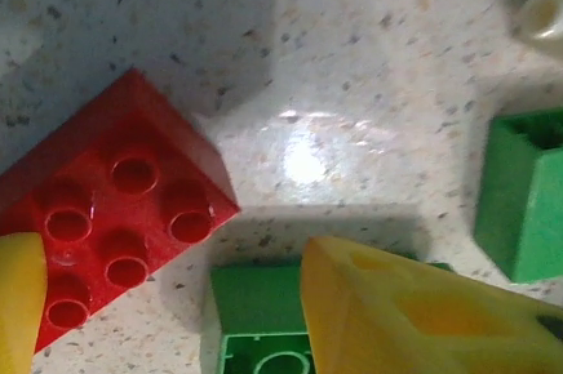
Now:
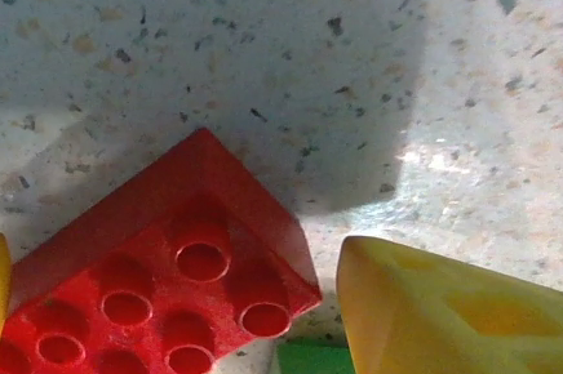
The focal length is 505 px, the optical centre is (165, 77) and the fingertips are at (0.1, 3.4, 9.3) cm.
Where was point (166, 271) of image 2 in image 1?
[103, 189]
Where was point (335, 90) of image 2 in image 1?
[242, 34]
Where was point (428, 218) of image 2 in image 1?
[328, 143]
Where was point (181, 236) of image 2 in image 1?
[115, 155]
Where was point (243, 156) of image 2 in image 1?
[167, 97]
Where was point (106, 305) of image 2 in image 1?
[49, 223]
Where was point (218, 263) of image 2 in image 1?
[149, 177]
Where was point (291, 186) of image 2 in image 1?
[211, 121]
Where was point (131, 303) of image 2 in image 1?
[71, 222]
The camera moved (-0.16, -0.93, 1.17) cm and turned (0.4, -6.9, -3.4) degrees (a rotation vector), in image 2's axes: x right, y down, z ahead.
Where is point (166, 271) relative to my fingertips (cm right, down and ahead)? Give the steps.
Match in image 1: (103, 189)
Lens distortion: small
Corrected for the turn = (103, 189) rotated by (-0.4, 6.9, 3.4) degrees = (157, 190)
Parallax in y = 190 - 271 = -81 px
Pixels from centre = 190 - 77 = 113 px
Depth = (focal length * move down - pixels from centre * move ahead) / parallax = (505 * (-0.93) - 113 * 1.17) / (-81) = (-469.65 - 132.21) / (-81) = -601.86 / (-81) = 7.4 cm
Right of the camera = (x - centre x) * depth / focal length = (166 - 165) * 7.4 / 505 = 0.0 cm
Down from the camera = (y - centre y) * depth / focal length = (271 - 77) * 7.4 / 505 = 2.8 cm
From the fingertips = (right, down, depth) - fingertips = (0.0, 2.8, 7.4) - (0.1, 3.4, 9.3) = (-0.1, -0.6, -1.9) cm
Between the fingers? maybe
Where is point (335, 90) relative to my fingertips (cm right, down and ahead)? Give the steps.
Match in image 1: (242, 34)
Lens distortion: small
Corrected for the turn = (242, 34) rotated by (-0.4, 6.9, 3.4) degrees = (308, 43)
Parallax in y = 43 - 90 = -47 px
Pixels from centre = 43 - 77 = -34 px
Depth = (focal length * move down - pixels from centre * move ahead) / parallax = (505 * (-0.93) - (-34) * 1.17) / (-47) = (-469.65 - (-39.78)) / (-47) = -429.87 / (-47) = 9.1 cm
Right of the camera = (x - centre x) * depth / focal length = (335 - 165) * 9.1 / 505 = 3.1 cm
Down from the camera = (y - centre y) * depth / focal length = (90 - 77) * 9.1 / 505 = 0.2 cm
From the fingertips = (right, down, depth) - fingertips = (3.1, 0.2, 9.1) - (0.1, 3.4, 9.3) = (3.0, -3.2, -0.2) cm
Between the fingers? no
